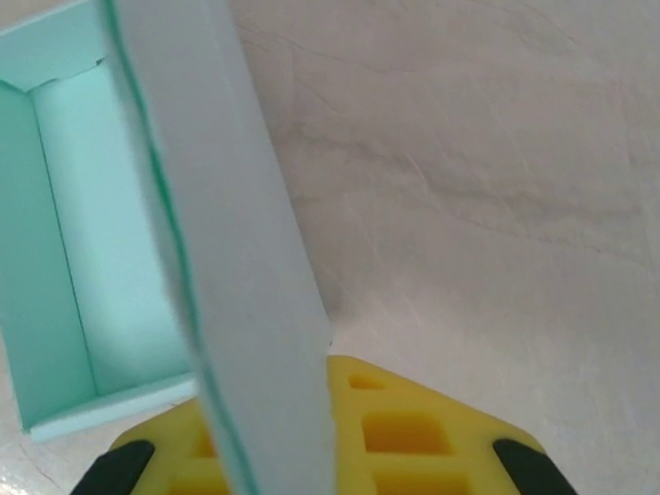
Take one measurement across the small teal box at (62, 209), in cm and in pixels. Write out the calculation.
Physical size ≈ 14.9 cm
Edges: (20, 25), (111, 418)
Size in pixels = √((111 − 20)² + (418 − 25)²) = 403 px
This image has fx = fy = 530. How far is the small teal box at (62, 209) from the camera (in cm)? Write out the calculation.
Distance from the camera = focal length × physical size / size in pixels = 530 × 14.9 / 403 = 19.6 cm
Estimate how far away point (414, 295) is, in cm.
21.9
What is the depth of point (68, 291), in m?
0.212
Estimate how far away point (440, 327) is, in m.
0.216
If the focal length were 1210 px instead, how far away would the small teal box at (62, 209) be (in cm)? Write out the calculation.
Distance from the camera = focal length × physical size / size in pixels = 1210 × 14.9 / 403 = 44.7 cm
